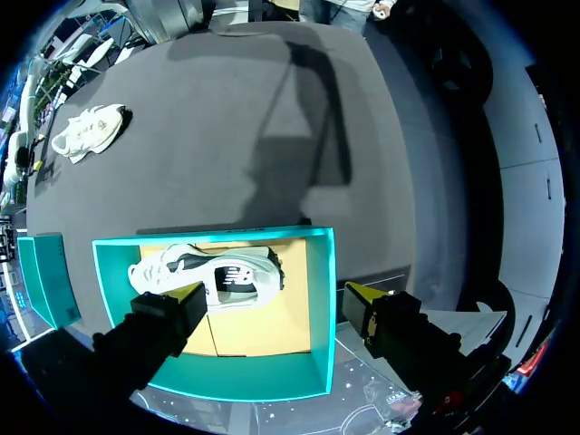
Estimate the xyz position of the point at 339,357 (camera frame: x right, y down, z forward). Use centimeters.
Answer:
(13.3, 34.0, 35.9)

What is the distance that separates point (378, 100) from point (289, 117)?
0.250 m

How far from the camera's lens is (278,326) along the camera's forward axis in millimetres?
349

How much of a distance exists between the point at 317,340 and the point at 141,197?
456mm

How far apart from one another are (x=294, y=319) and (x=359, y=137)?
41.1 centimetres

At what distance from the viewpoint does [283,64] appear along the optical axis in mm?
358

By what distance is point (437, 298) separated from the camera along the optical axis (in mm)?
399

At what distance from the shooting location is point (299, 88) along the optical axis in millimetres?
362

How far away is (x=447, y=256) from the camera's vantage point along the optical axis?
0.403 metres

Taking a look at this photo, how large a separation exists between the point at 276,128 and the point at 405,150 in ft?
1.043

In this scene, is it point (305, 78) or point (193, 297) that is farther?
point (305, 78)

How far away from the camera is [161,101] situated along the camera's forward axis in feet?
1.088

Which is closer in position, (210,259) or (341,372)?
(210,259)

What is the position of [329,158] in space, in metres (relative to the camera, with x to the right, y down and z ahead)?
(0.091, -0.119, 0.367)

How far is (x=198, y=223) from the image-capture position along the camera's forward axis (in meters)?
0.342

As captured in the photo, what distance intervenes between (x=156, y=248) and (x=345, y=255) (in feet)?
1.277

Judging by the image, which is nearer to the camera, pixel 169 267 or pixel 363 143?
pixel 169 267

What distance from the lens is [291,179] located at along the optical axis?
35.9cm

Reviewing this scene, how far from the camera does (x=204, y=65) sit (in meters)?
0.340

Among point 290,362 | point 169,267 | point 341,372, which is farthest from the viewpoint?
point 341,372

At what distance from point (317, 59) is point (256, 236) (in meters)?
0.472

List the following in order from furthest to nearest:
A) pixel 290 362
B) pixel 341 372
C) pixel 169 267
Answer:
pixel 341 372
pixel 290 362
pixel 169 267

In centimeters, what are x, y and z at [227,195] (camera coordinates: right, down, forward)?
(-10.6, -4.1, 34.8)
